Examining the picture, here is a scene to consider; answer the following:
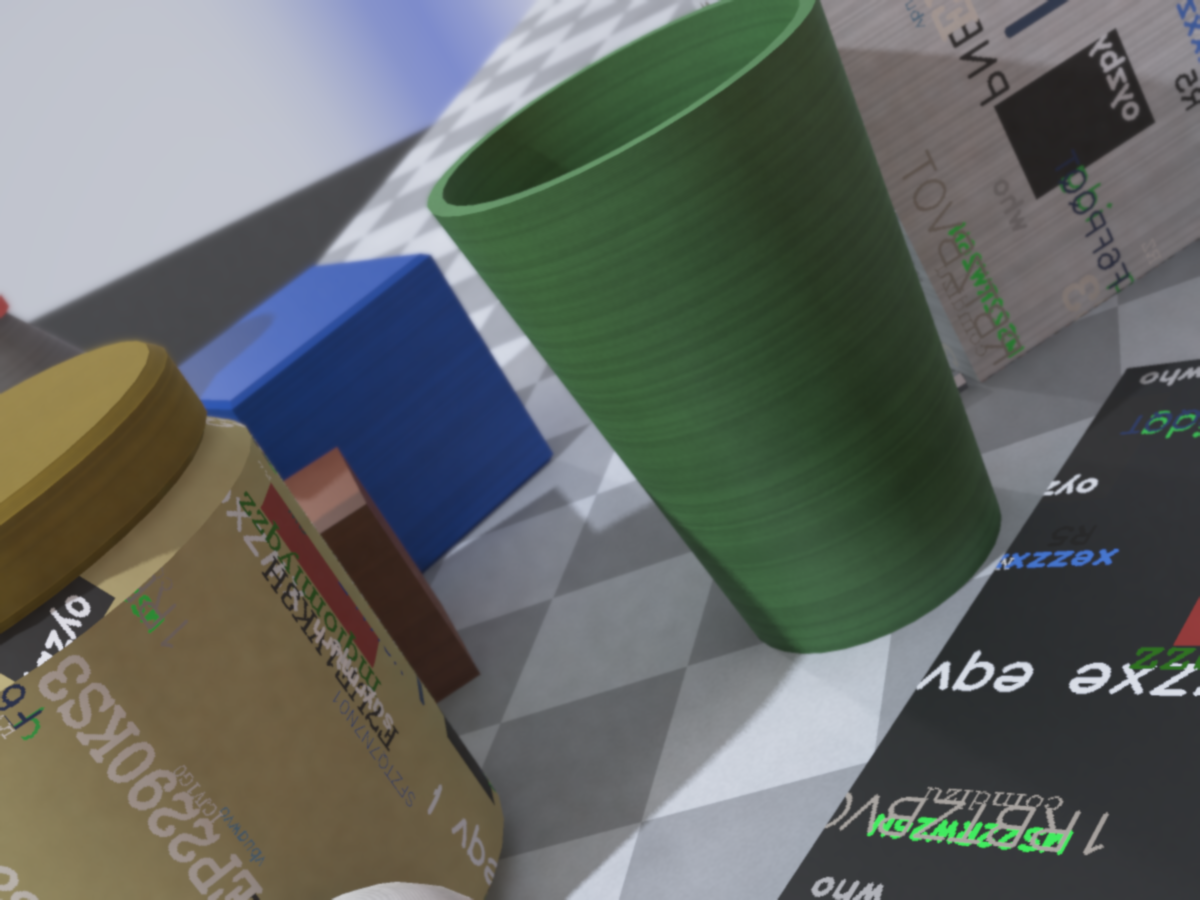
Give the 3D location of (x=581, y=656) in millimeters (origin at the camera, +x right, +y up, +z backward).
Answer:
(-4, -41, -350)

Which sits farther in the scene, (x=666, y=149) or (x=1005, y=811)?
(x=666, y=149)

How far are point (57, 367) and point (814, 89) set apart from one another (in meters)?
0.135

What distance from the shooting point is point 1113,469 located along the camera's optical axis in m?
0.291

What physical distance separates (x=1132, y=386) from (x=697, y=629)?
0.091 meters

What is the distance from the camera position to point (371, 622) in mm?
288

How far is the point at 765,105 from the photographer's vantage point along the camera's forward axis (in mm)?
260

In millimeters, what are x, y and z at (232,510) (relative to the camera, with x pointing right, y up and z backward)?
(-54, -9, -260)

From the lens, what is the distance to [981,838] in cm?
23.2

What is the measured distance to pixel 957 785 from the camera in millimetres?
243

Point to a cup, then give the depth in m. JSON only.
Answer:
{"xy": [739, 317], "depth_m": 0.269}

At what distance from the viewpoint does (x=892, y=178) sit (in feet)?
1.126

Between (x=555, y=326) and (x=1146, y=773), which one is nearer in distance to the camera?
(x=1146, y=773)

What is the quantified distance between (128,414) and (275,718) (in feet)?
0.161

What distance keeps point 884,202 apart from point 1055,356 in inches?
3.39

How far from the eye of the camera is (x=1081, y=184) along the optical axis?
35.5cm

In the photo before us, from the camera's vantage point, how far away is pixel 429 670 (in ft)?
1.186

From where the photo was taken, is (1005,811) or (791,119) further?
(791,119)
